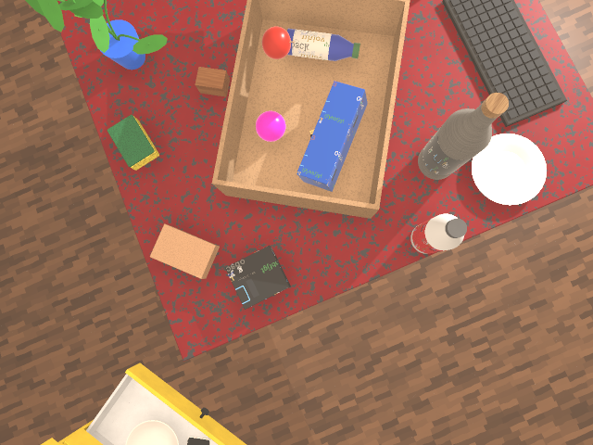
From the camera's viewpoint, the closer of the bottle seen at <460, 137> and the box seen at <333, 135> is the bottle.
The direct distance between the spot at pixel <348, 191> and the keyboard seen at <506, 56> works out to 423 millimeters.
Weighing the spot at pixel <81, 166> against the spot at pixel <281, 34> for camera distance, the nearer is the spot at pixel <281, 34>.
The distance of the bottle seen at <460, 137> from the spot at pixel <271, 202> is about 385 millimeters.
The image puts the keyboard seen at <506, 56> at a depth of 880 millimeters.
